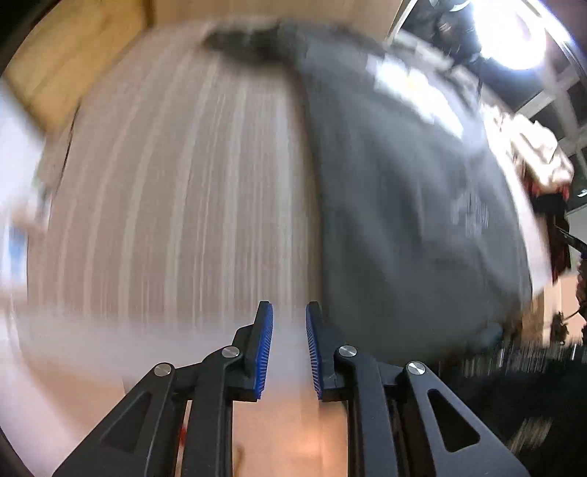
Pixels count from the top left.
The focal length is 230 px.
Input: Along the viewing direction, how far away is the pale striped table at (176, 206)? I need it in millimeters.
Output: 165 mm
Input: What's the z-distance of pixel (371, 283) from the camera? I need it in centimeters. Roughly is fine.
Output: 18 cm
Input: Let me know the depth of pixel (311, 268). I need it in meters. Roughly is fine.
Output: 0.18 m
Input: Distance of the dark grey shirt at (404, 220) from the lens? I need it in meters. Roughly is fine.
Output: 0.20 m
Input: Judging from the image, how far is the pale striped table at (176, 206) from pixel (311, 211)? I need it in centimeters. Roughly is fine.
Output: 11 cm
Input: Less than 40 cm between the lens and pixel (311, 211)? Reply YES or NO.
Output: YES
